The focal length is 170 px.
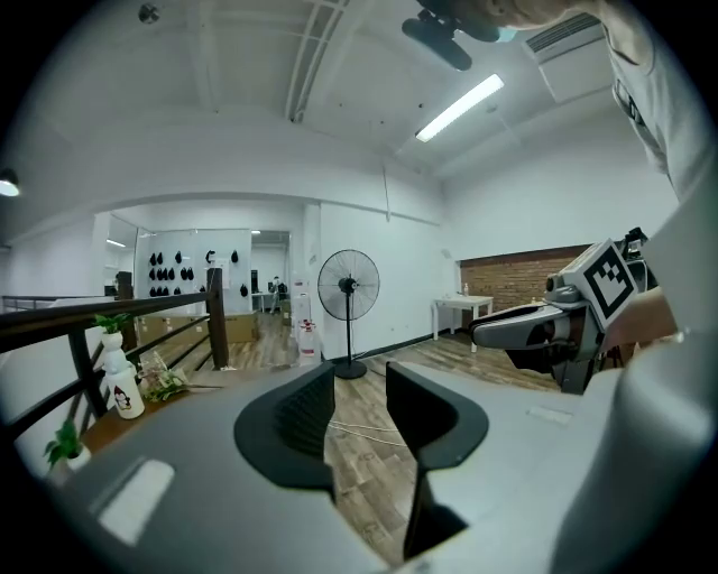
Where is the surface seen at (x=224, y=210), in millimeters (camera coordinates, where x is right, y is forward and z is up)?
(-2611, 2651, 1433)

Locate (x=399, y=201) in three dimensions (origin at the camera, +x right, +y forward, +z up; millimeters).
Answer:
(631, 2391, 1253)

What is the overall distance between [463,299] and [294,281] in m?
2.75

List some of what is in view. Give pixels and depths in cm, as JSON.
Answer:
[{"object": "standing fan", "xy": [347, 287], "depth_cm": 176.6}]

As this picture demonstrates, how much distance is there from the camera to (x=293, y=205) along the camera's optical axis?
3262 millimetres

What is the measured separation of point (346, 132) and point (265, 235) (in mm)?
2904

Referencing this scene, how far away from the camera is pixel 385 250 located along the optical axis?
230.8cm

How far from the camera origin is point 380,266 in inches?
89.38

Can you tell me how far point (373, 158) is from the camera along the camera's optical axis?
2194mm

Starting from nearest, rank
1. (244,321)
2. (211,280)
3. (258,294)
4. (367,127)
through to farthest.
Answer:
1. (211,280)
2. (367,127)
3. (244,321)
4. (258,294)

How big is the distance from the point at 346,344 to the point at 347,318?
45.8 cm

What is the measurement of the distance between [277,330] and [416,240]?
3.32 meters

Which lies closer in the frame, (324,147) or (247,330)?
(324,147)

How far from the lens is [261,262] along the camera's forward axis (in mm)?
3961

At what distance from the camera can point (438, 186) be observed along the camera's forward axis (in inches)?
110.89

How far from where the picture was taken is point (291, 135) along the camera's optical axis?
1668mm

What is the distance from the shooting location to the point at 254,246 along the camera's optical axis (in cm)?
383.2

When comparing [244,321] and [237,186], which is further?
[244,321]
